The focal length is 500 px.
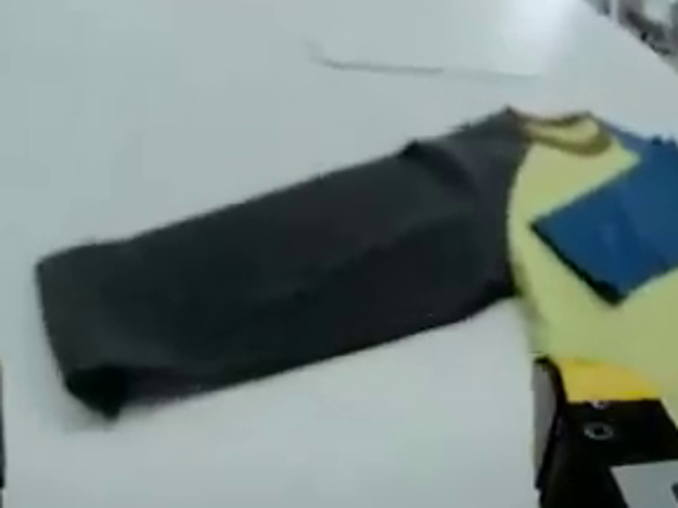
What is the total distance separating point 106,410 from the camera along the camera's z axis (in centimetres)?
19.2

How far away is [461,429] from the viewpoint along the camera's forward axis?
0.230 m

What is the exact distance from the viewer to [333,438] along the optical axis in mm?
215

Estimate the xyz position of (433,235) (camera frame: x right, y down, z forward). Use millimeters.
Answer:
(60, -11, 312)

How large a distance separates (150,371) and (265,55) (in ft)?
1.094

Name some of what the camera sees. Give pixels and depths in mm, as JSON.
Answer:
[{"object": "dark grey sleeve", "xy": [270, 272], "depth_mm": 267}]

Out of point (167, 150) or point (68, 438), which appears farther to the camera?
point (167, 150)

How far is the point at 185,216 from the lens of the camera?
0.926ft

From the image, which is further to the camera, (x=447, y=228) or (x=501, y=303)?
(x=447, y=228)

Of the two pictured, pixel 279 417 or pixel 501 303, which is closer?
pixel 279 417

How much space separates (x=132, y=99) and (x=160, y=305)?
19.6cm

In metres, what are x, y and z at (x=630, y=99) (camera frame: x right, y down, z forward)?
(0.405, -0.184, 0.571)

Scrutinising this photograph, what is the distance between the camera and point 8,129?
11.51 inches

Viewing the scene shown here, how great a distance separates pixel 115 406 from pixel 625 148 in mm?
506

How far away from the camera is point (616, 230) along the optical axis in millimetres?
355

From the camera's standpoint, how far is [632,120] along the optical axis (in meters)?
0.525

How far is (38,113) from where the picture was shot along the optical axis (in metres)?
0.312

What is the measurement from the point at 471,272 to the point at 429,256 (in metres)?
0.028
